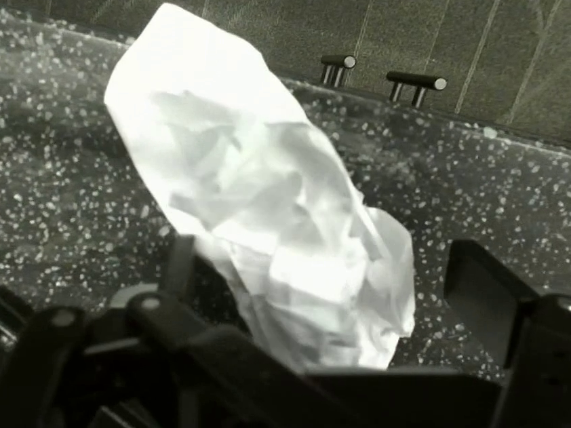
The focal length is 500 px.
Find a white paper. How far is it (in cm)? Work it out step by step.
Location: (240, 165)
Edges: (132, 45), (391, 357)
Apparent size = √((391 - 132)² + (357 - 45)²) = 405 px
Actual size ≈ 13.1 cm
Distance from the camera = focal length × actual size / apparent size = 500 × 13.1 / 405 = 16.2 cm
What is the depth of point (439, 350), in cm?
18.9
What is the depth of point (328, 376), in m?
0.095
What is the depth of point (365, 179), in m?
0.173
